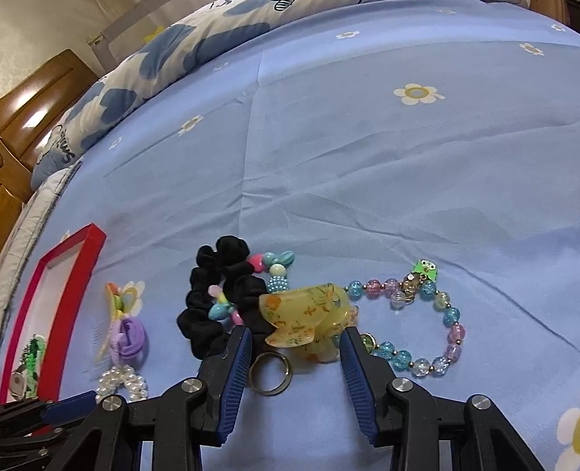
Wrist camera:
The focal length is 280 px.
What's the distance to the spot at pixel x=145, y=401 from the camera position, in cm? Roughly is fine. 7
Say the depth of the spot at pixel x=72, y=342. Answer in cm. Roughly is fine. 21
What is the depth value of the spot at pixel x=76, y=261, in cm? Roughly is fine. 26
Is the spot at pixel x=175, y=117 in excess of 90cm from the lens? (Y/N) N
